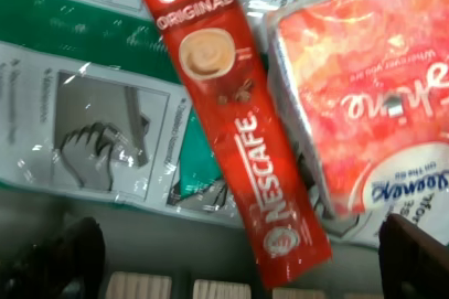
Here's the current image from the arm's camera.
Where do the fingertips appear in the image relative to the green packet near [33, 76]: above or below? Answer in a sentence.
In the image, the fingertips are below the green packet near [33, 76].
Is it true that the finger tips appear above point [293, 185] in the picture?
No.
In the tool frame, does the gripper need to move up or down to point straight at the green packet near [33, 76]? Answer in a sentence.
To aim directly at the green packet near [33, 76], the end effector must shift, in its own frame, up.
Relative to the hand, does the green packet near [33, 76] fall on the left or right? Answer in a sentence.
From the hand's current position, the green packet near [33, 76] is to the left.
